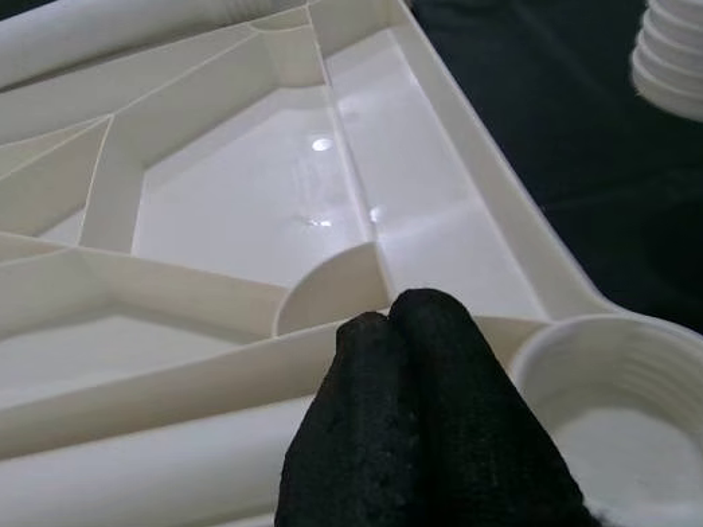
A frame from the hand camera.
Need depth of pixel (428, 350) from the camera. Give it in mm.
Approximately 73 millimeters.
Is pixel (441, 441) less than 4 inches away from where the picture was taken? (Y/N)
Y
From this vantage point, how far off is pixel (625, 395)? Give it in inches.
Somewhere near 4.8 inches.
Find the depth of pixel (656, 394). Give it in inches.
Around 4.6 inches.
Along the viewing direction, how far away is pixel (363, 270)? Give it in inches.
The depth is 6.1 inches.
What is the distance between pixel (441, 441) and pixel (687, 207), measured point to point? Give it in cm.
About 18.9 centimeters apart.
